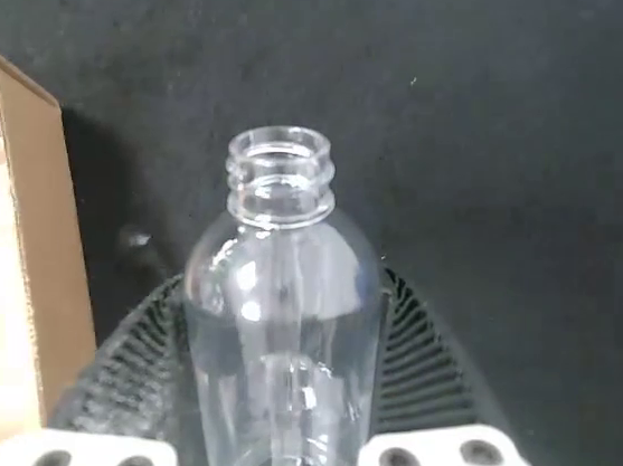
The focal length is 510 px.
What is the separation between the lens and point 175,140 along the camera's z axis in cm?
22.1

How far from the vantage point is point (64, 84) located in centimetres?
22.6

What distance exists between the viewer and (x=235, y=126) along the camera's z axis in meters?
0.220

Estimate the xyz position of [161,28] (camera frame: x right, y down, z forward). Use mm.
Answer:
(-68, -93, 227)

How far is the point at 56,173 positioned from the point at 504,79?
0.192 m

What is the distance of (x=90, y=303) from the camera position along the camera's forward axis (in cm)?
21.5

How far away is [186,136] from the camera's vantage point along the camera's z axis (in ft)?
0.725

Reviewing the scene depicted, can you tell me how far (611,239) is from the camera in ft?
0.687

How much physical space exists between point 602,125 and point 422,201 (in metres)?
0.082

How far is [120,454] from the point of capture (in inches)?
3.04

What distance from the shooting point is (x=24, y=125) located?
188 millimetres

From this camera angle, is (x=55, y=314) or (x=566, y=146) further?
(x=566, y=146)

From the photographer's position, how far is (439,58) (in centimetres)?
22.0

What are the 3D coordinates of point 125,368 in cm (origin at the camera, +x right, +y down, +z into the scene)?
(-3.5, 2.6, 9.6)

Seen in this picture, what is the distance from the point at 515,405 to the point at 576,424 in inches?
0.96

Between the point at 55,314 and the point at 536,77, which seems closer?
the point at 55,314

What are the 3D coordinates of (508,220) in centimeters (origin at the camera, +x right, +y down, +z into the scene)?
(8.2, -0.5, 21.2)

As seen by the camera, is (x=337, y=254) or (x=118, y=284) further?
(x=118, y=284)

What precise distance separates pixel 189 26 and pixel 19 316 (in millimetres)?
147

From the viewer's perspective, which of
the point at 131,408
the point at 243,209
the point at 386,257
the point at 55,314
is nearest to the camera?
the point at 131,408

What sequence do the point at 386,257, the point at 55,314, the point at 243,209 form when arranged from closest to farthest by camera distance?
the point at 243,209
the point at 55,314
the point at 386,257

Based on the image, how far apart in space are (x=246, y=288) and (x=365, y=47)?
5.98 inches
